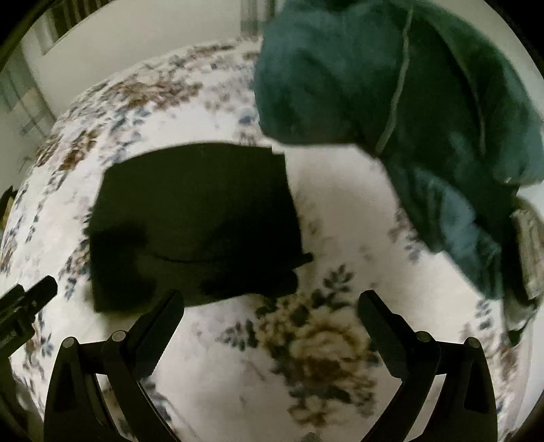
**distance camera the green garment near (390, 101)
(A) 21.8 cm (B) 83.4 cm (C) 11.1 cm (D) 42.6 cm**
A

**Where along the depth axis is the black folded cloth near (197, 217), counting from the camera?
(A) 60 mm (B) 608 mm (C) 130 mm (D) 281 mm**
D

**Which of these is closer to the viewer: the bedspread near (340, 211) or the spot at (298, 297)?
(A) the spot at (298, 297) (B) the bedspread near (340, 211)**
A

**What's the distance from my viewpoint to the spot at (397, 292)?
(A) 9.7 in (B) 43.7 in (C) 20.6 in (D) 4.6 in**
A

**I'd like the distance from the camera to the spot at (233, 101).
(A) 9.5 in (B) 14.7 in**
B

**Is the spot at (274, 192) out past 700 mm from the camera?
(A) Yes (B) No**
B

